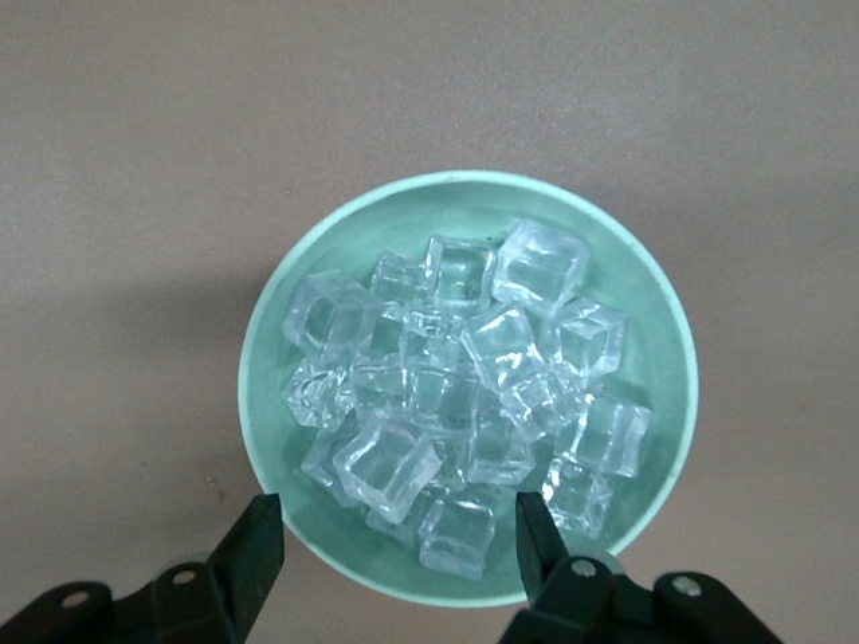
### Can you tell me if the ice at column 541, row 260 is too wide for a gripper that opens to 5 centimeters? Reply YES or NO.
NO.

### Using the wrist camera's axes, express the position of the ice at column 541, row 260 relative to the green bowl at column 478, row 204 as left/right, up/down and forward/back distances. Use centimeters. Positive means right and down and forward.
2.0, 1.6, 0.6

